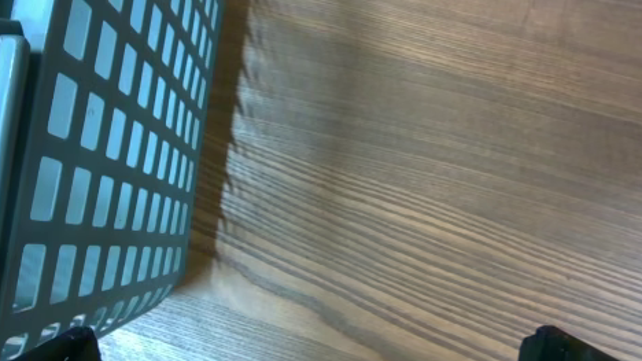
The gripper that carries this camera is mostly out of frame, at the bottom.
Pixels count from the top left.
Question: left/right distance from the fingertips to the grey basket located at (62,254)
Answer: left: 0.116 m

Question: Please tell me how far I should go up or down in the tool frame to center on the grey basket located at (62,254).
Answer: down: 0.042 m

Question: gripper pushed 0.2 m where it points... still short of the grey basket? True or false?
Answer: false

